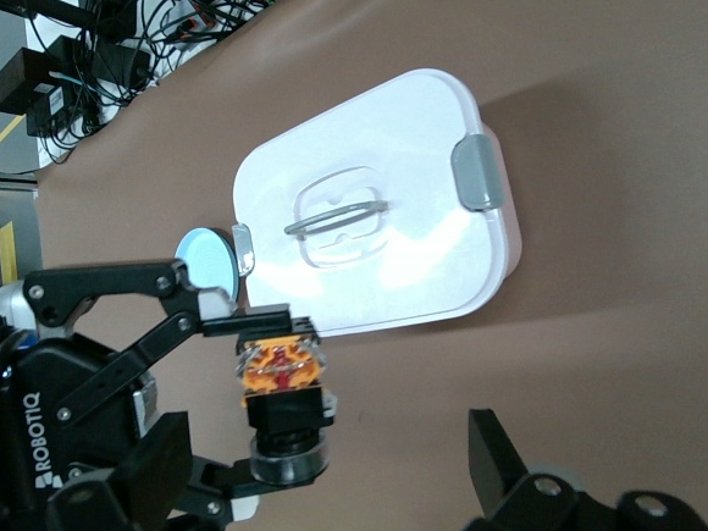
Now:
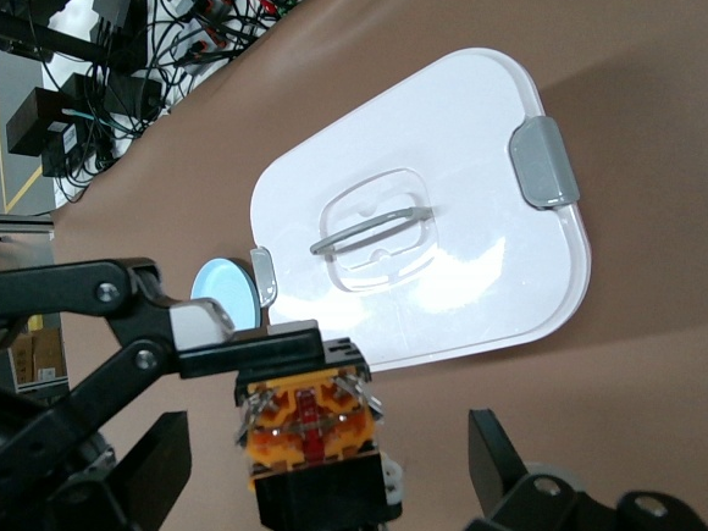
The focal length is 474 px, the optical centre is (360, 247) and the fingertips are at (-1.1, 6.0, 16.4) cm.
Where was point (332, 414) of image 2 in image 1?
[295, 362]
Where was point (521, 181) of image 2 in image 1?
[459, 186]
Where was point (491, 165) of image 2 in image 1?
[436, 171]
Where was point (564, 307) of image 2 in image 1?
[485, 290]
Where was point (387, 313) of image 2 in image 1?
[346, 287]
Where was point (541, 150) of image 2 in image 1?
[475, 163]
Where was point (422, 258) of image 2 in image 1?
[378, 243]
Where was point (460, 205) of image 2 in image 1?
[410, 202]
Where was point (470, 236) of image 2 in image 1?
[417, 228]
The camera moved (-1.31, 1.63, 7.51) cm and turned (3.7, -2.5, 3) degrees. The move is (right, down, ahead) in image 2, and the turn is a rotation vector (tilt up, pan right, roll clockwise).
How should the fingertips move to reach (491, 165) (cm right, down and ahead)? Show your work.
Match in image 1: (436, 171)
Lens distortion: small
Corrected for the turn = (436, 171) rotated by (-3.7, 2.5, -3) degrees = (453, 197)
Parallax in x = 453 - 491 = -38 px
Pixels from centre = 453 - 360 = 93 px
Depth = (focal length * move right - pixels from centre * move ahead) / parallax = (474 * (-1.31) - 93 * 7.51) / (-38) = (-620.94 - 698.43) / (-38) = -1319.37 / (-38) = 34.7 cm
Right of the camera = (x - centre x) * depth / focal length = (491 - 360) * 34.7 / 474 = 9.6 cm
Down from the camera = (y - centre y) * depth / focal length = (165 - 247) * 34.7 / 474 = -6.0 cm
From the fingertips = (right, down, depth) - fingertips = (9.6, -6.0, 34.7) - (-1.1, 6.0, 16.4) = (10.7, -12.0, 18.3) cm
Is that point where the fingertips would close? no
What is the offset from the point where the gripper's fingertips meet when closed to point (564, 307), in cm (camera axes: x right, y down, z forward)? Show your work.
Match in image 1: (485, 290)
Lens distortion: small
Corrected for the turn = (485, 290) rotated by (-3.7, 2.5, -3) degrees = (511, 315)
Parallax in x = 511 - 564 = -53 px
Pixels from centre = 511 - 360 = 151 px
Depth = (focal length * move right - pixels from centre * move ahead) / parallax = (474 * (-1.31) - 151 * 7.51) / (-53) = (-620.94 - 1134.01) / (-53) = -1754.95 / (-53) = 33.1 cm
Right of the camera = (x - centre x) * depth / focal length = (564 - 360) * 33.1 / 474 = 14.2 cm
Down from the camera = (y - centre y) * depth / focal length = (307 - 247) * 33.1 / 474 = 4.2 cm
From the fingertips = (right, down, depth) - fingertips = (14.2, 4.2, 33.1) - (-1.1, 6.0, 16.4) = (15.3, -1.8, 16.7) cm
Is that point where the fingertips would close? no
